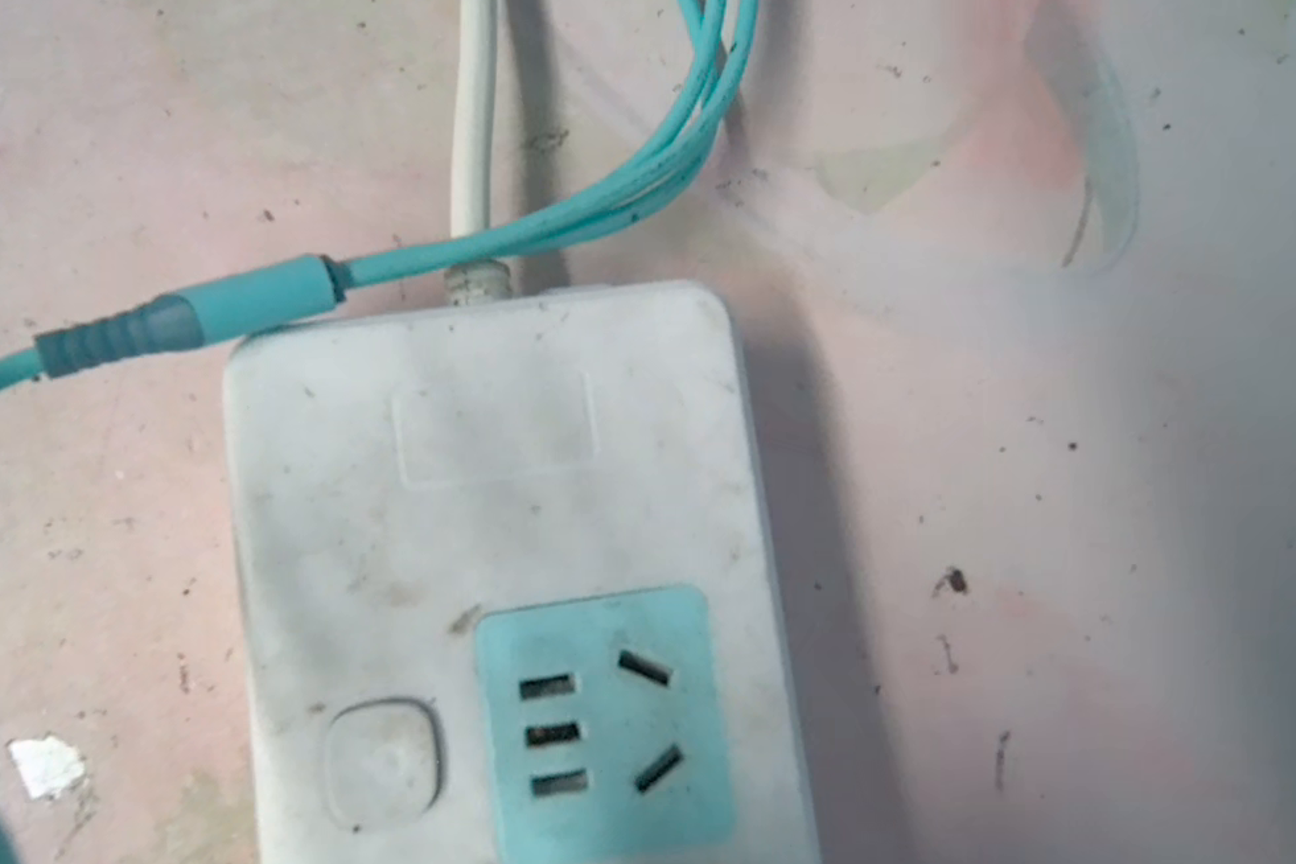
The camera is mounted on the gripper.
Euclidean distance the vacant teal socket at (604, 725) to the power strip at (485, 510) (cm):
3
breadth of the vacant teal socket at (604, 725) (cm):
3
